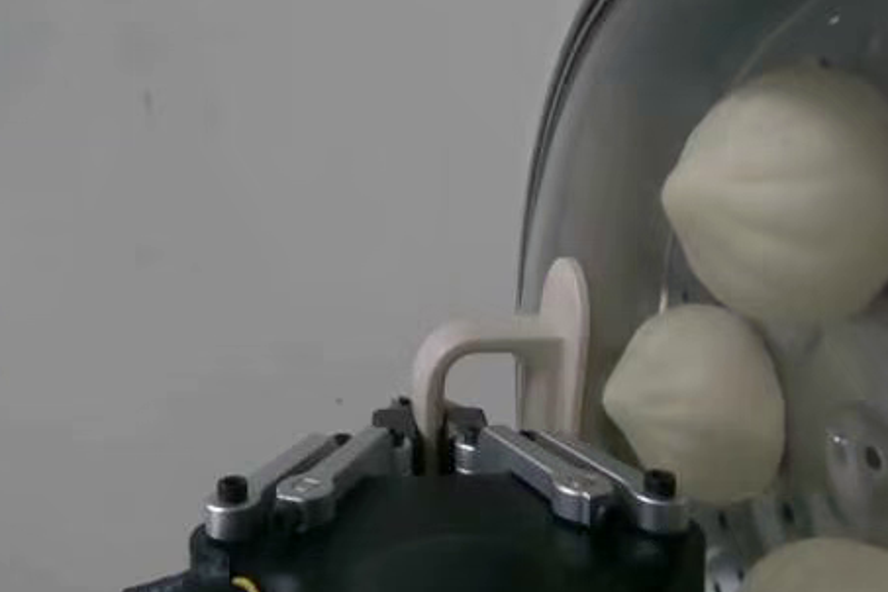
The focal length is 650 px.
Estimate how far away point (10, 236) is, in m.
0.47
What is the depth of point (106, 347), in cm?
48.7
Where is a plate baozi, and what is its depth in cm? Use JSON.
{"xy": [789, 185], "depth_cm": 17.3}
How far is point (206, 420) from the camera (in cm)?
49.6
